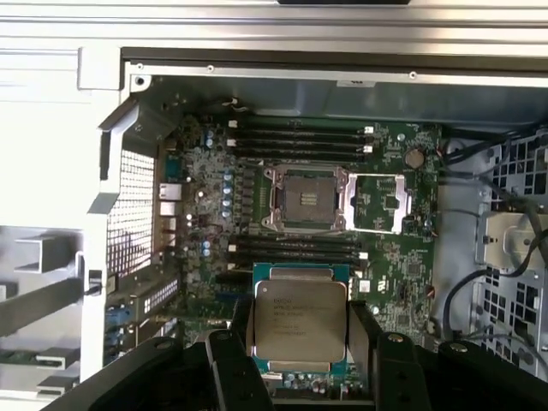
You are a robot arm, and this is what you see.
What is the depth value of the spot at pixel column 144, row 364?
0.092 m
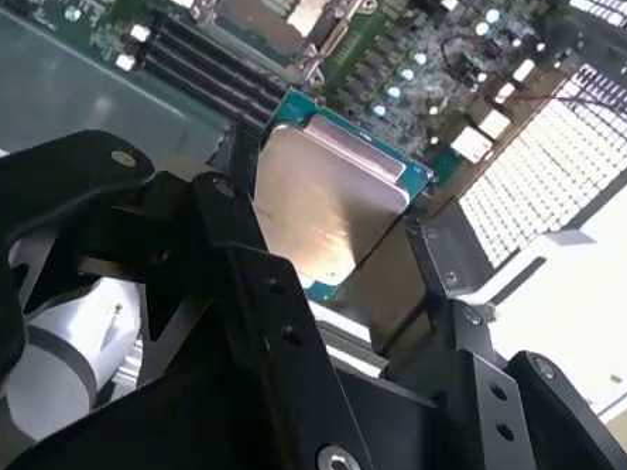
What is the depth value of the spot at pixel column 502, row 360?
0.115 m
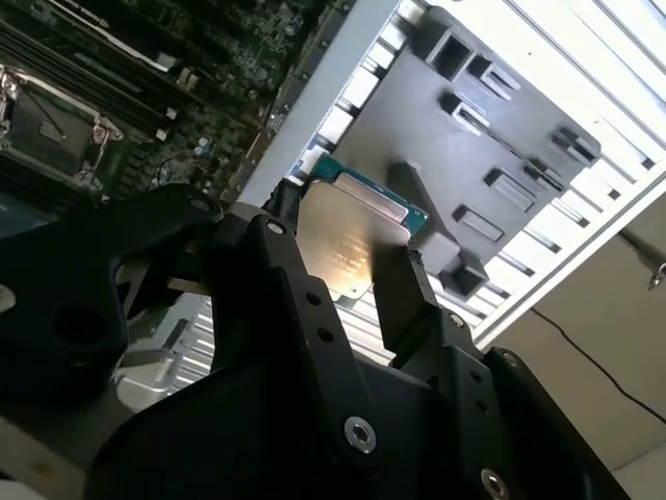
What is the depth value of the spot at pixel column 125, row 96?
0.336 m
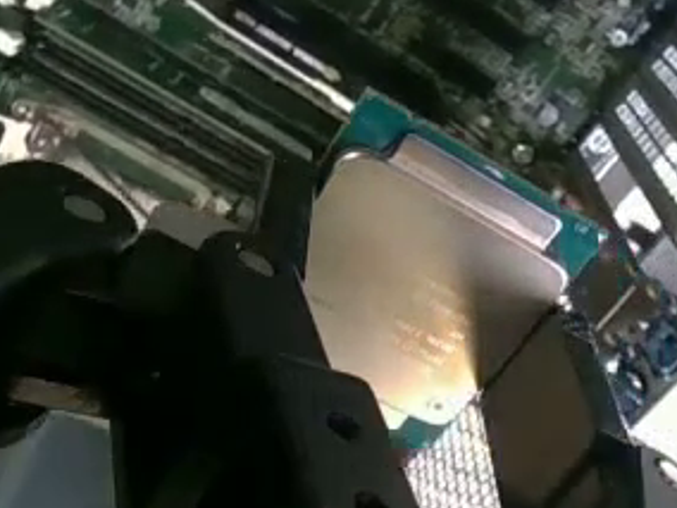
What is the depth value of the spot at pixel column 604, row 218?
0.334 m
